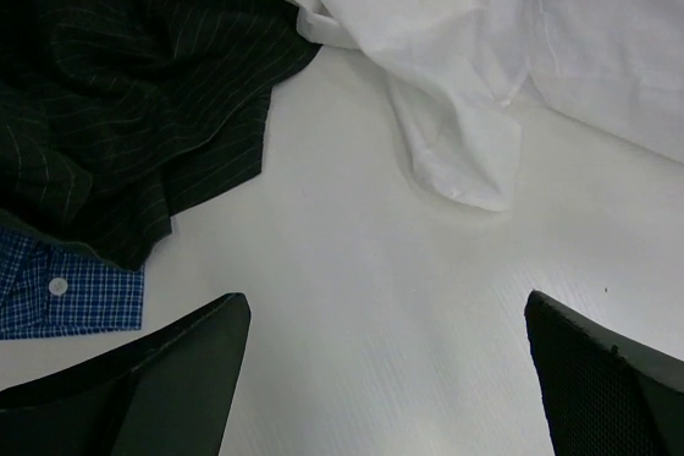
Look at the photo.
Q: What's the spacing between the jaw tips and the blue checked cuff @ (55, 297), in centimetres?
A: 30.3cm away.
